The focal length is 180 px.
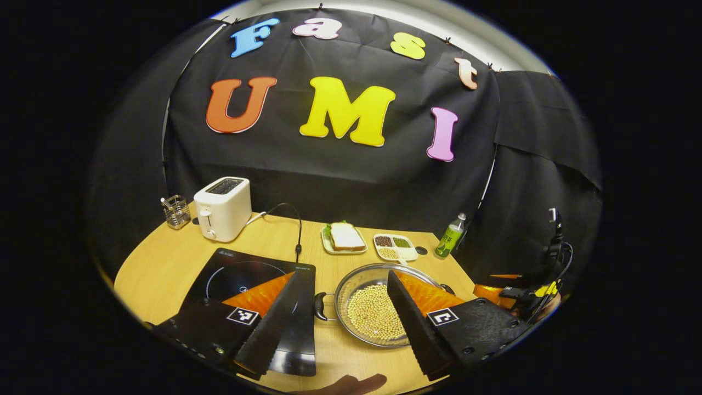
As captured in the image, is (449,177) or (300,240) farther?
(449,177)

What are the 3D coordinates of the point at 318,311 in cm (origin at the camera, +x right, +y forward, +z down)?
(-5.2, 24.0, 21.7)

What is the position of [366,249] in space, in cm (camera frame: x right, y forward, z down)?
(5.3, 49.7, 16.9)

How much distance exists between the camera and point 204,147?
1.716 ft

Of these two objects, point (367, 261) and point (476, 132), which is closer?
point (367, 261)

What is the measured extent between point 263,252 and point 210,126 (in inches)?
24.27

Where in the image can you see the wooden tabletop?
(164, 269)

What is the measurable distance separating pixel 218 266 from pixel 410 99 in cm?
88.1

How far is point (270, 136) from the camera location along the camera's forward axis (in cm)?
57.5

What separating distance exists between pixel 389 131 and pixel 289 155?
40.0cm

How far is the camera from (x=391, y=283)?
13.8cm

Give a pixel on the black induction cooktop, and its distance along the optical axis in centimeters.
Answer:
(247, 280), 27.4 centimeters

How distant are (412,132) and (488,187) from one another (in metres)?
0.54

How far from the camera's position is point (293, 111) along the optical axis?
55.2 centimetres

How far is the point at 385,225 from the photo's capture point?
0.78 metres

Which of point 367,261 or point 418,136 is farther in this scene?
point 418,136

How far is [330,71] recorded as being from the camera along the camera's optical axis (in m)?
0.50

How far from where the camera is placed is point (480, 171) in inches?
28.49

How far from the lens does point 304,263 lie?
0.41 metres
